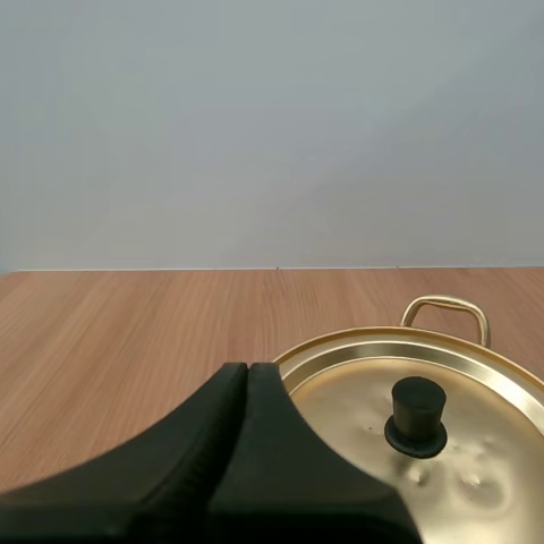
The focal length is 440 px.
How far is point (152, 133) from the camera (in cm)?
43.3
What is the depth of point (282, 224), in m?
0.48
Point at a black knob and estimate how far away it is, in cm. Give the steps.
Location: (417, 414)
Endpoints: (415, 376), (415, 457)
Size in the image = 457 - 376 = 81 px
Actual size ~ 3.4 cm
Depth = focal length * actual size / size in the image = 440 * 3.4 / 81 = 18.5 cm
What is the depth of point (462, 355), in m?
0.25
